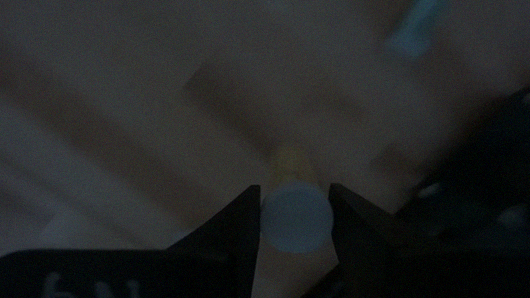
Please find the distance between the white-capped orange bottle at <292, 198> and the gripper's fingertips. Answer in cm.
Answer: 2.1 centimetres
